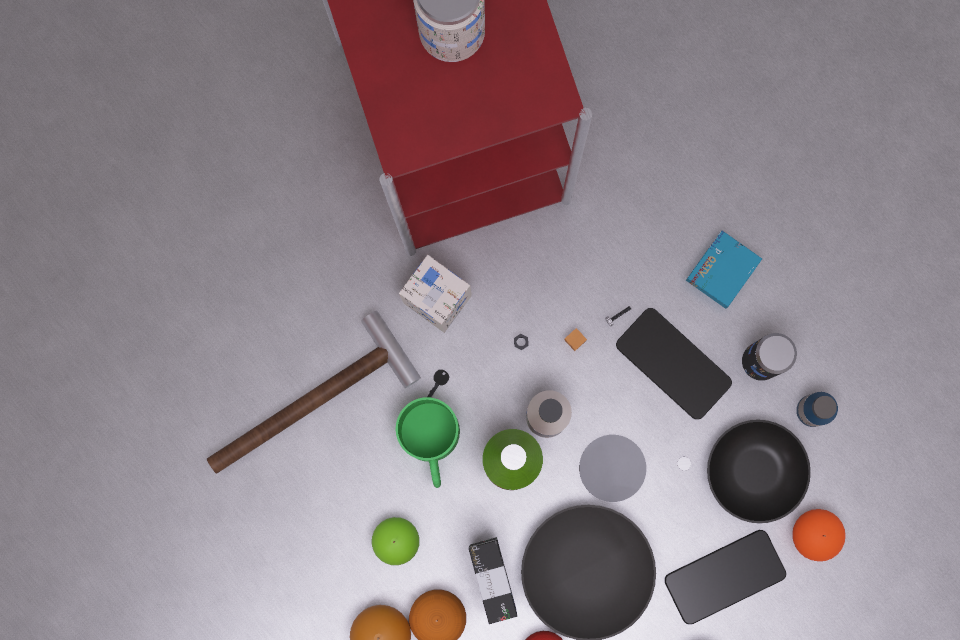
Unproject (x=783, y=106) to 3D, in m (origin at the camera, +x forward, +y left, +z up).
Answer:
(2.354, -0.421, 0.296)

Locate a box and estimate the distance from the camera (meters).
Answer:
[435,293], 2.211 meters

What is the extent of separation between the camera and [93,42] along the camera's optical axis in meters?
2.37

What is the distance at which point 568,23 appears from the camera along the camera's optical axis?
7.773 ft

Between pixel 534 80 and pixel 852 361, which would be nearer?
pixel 534 80

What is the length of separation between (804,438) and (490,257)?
1.622ft

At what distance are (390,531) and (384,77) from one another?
26.90 inches

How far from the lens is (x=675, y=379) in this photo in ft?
7.57

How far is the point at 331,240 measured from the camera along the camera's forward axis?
2.34 metres

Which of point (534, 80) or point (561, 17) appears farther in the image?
point (561, 17)

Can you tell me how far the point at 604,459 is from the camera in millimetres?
2301

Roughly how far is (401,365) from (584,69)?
48.6cm

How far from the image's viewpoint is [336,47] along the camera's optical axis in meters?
2.37

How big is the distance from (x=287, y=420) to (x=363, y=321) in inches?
6.64

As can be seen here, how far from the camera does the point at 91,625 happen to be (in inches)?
90.13

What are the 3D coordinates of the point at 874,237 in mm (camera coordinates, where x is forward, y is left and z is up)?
(2333, -543, 114)

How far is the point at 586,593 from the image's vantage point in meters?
2.28

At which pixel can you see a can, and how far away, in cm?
[769,357], 218.3 cm
